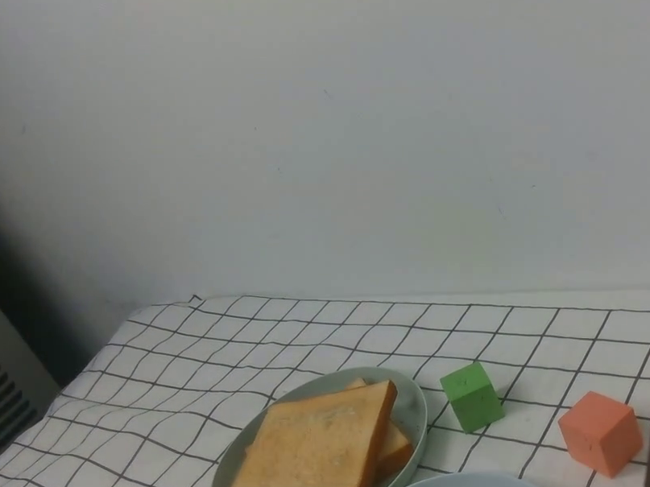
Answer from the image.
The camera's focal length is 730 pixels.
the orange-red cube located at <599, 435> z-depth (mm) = 448
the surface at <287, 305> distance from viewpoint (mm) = 874
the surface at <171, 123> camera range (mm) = 819
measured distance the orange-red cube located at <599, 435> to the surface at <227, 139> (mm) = 495
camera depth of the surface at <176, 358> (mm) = 875
